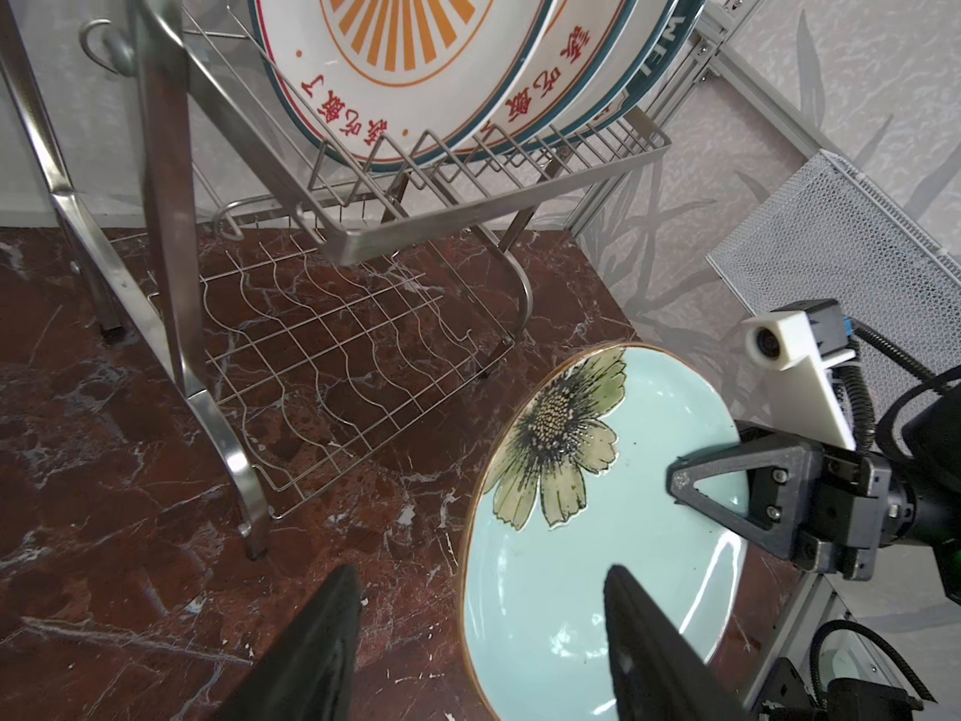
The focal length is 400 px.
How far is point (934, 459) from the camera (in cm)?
24.3
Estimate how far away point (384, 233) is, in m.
0.115
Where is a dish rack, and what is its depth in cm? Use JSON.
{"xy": [307, 334], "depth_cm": 45.7}
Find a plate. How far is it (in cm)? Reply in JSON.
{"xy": [575, 509], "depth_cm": 21.6}
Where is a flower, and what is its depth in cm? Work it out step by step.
Location: (559, 441)
Edge pixels: (510, 525), (622, 348)
Span in the image = √((622 - 510)² + (525 - 348)²) = 209 px
Physical span ≈ 10.0 cm
Distance = focal length · physical span / span in the image = 400 · 10.0 / 209 = 19.1 cm
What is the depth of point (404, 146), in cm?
20.8
